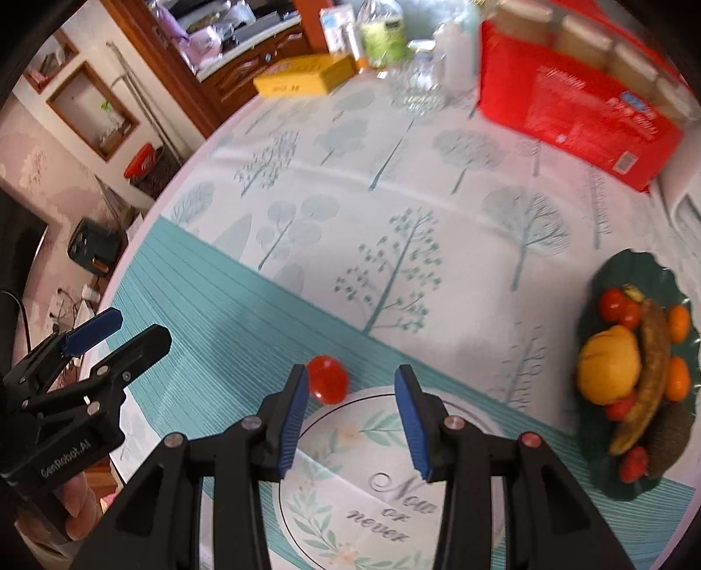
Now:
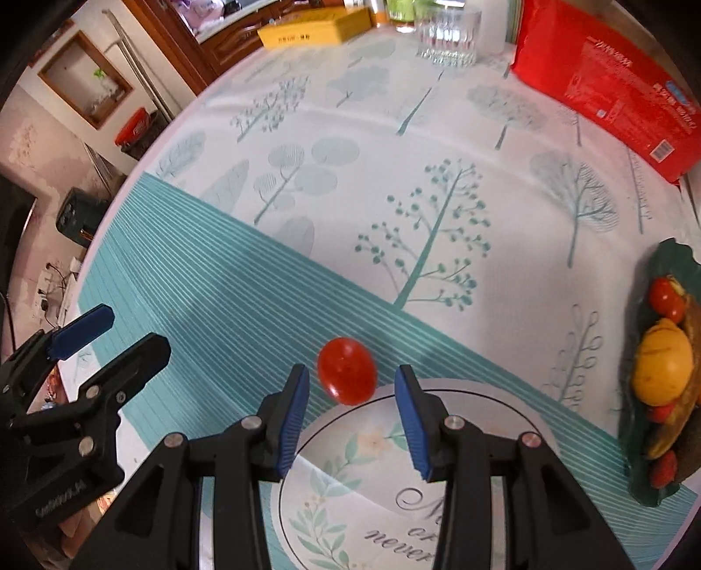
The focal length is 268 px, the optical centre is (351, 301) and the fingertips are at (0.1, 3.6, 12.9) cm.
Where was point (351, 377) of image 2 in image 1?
[331, 385]
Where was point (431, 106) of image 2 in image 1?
[400, 158]
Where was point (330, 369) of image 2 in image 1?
[315, 379]
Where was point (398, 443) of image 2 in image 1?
[369, 436]
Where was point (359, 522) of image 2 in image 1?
[342, 504]
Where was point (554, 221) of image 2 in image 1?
[501, 252]
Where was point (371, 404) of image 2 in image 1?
[347, 406]
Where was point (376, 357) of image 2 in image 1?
[349, 370]
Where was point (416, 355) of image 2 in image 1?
[380, 368]
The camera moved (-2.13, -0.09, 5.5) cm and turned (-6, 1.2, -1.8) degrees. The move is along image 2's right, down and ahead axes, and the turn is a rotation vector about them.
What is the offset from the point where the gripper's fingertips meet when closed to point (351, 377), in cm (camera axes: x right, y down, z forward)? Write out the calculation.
Match in image 1: (331, 385)
Lens distortion: too large to triangulate
Depth by eye ~ 13.1 cm
Right of the camera = (x - centre x) * depth / focal length = (351 - 351) * 13.1 / 268 = 0.0 cm
Down from the camera = (y - centre y) * depth / focal length = (377 - 301) * 13.1 / 268 = 3.7 cm
From the fingertips = (right, down, depth) - fingertips = (0.0, 3.7, 13.1) - (0.1, 3.6, 12.9) = (-0.1, 0.1, 0.2) cm
Would the fingertips close on that exact spot? yes
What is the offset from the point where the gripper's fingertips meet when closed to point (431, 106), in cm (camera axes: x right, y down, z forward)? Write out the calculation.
Match in image 1: (400, 158)
Lens distortion: too large to triangulate
Depth by eye ~ 19.7 cm
Right of the camera ~ 7.6 cm
Down from the camera ~ -18.6 cm
From the fingertips = (right, down, depth) - fingertips = (7.6, -18.6, 19.7) - (0.1, 3.6, 12.9) = (7.5, -22.2, 6.8) cm
Would the fingertips close on that exact spot? no
